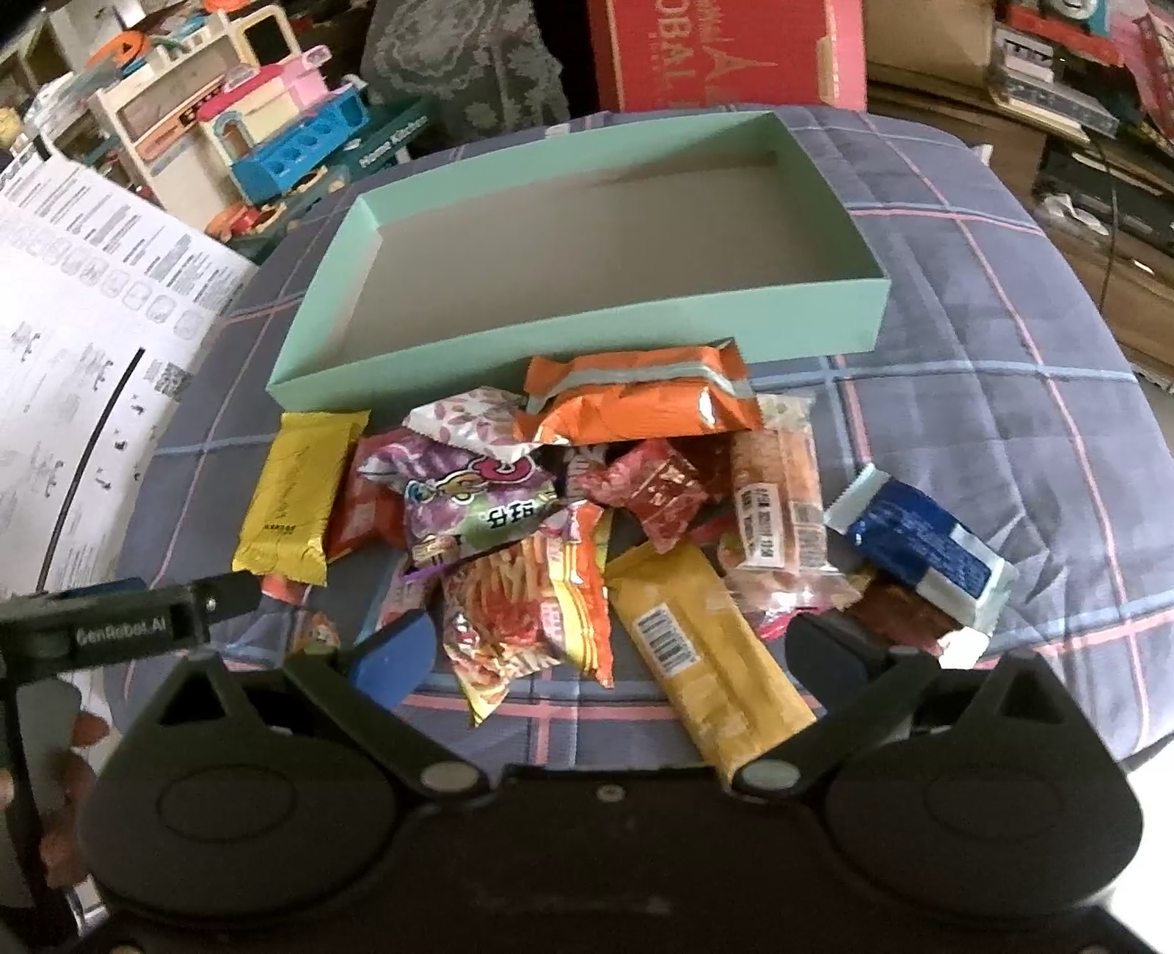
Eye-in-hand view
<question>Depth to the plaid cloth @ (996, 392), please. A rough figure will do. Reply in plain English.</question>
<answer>27 cm, roughly.</answer>
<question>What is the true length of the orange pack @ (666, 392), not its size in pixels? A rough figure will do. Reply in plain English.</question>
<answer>Best guess, 11 cm.</answer>
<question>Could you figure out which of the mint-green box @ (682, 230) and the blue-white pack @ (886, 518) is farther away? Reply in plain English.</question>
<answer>Farther: the mint-green box</answer>
